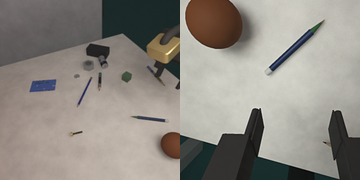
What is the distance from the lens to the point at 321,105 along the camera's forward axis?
0.695ft

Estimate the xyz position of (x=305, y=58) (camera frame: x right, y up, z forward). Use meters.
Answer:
(0.047, 0.042, 0.198)

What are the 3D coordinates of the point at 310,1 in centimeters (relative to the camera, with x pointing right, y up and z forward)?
(4.8, 10.5, 17.7)

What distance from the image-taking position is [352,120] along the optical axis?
208mm

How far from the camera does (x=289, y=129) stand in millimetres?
235

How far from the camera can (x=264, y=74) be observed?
0.715ft

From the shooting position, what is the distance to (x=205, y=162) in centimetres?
149.8

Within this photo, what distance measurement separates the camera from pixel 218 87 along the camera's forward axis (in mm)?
240

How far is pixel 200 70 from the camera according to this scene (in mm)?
238

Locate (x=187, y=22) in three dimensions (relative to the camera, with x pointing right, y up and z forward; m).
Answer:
(-0.079, 0.066, 0.165)

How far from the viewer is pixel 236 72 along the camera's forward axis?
22.6cm

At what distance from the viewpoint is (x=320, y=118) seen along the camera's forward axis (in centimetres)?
21.8
